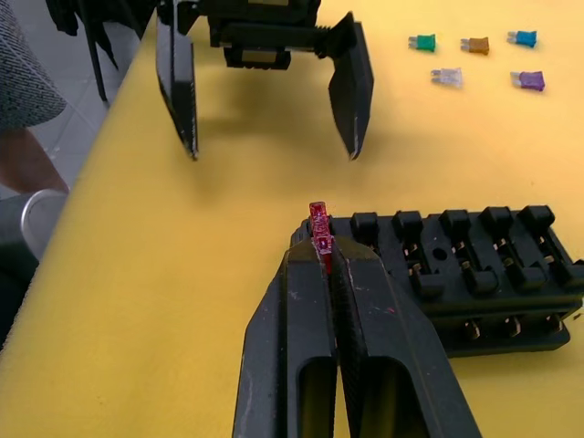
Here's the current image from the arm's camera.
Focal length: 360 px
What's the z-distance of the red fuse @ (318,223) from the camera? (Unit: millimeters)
116 mm.

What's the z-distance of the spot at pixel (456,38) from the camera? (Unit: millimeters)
294 mm.

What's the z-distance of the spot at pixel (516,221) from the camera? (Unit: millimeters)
138 mm.

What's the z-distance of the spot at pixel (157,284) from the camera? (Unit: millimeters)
146 mm.

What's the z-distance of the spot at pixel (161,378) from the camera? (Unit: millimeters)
124 mm.

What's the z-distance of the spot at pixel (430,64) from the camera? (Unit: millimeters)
267 mm.

